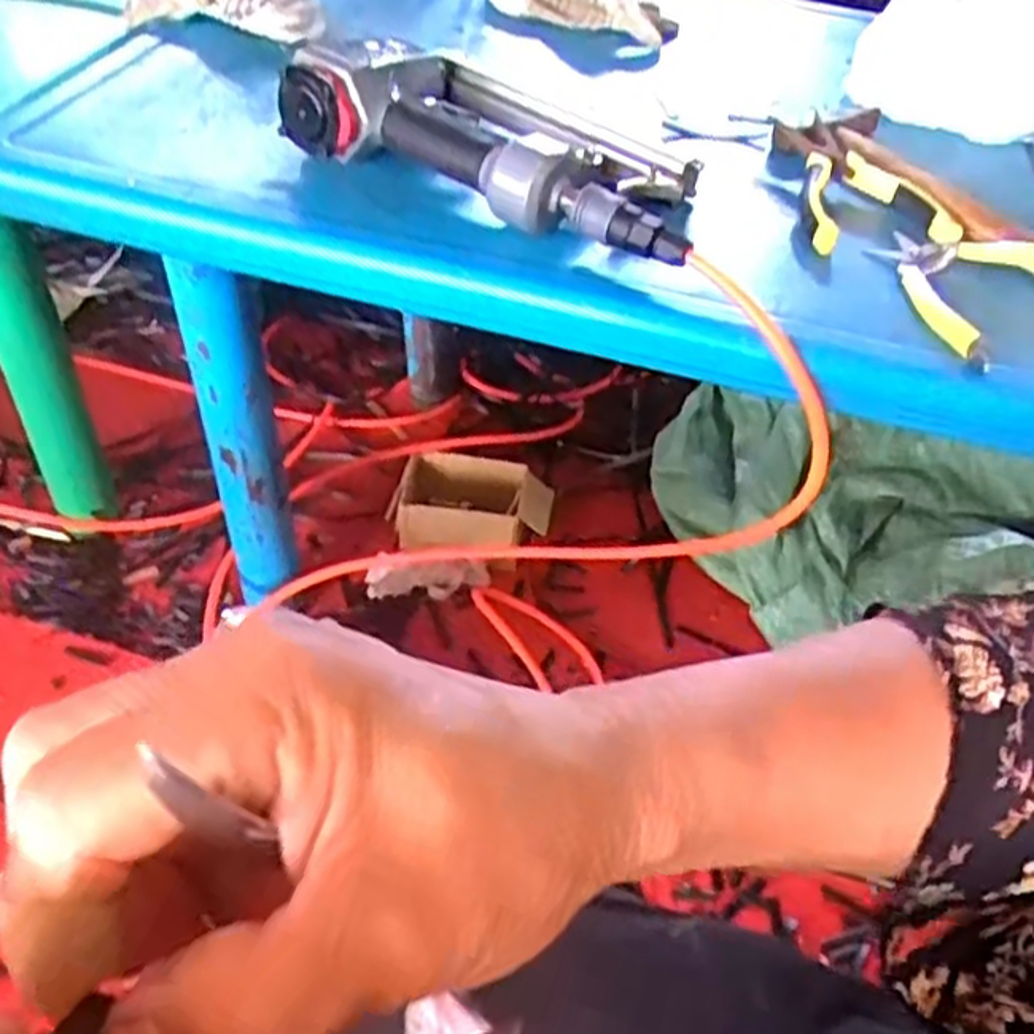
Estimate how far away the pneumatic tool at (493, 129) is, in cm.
64.1
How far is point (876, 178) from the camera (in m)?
0.673
